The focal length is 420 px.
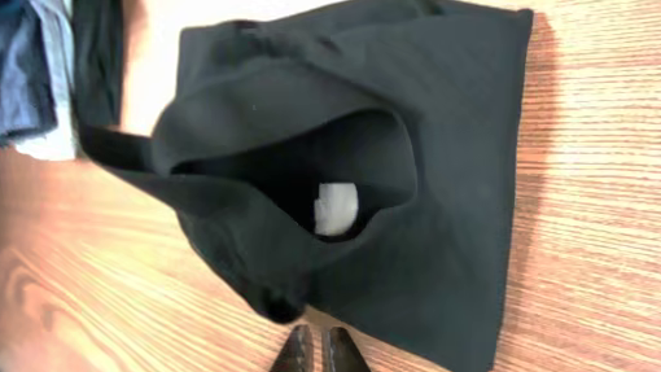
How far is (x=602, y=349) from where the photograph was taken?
0.19 meters

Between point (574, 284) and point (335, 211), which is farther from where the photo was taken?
point (335, 211)

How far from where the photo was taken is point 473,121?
0.689ft

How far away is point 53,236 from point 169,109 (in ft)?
1.56

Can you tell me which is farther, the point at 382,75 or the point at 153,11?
the point at 153,11

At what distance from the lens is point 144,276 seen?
44.1 cm

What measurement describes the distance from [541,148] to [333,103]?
0.352 ft

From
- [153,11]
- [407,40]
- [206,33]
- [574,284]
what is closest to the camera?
[574,284]

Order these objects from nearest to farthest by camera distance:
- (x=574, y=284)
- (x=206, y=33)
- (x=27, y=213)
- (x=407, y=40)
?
1. (x=574, y=284)
2. (x=407, y=40)
3. (x=206, y=33)
4. (x=27, y=213)

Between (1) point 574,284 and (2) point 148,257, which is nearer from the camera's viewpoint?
(1) point 574,284

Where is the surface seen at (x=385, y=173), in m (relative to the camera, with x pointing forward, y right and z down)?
(0.235, 0.031, -0.007)

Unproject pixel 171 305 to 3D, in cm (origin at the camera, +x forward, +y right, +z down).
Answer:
(41.0, -15.6, 11.7)

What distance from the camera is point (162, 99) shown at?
1.373 ft

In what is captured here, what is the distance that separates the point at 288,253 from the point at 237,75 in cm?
10.8

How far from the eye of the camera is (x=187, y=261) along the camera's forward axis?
39.3cm

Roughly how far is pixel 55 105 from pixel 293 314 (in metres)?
0.37

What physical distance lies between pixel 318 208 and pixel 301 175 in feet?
0.07

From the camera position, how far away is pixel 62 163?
571mm

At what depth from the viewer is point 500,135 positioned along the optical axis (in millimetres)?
205

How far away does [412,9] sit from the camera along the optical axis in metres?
0.24

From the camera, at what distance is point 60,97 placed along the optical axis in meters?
0.45

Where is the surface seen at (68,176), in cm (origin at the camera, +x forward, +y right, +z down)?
(55.9, -35.3, -1.2)

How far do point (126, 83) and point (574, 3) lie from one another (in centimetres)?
43.2
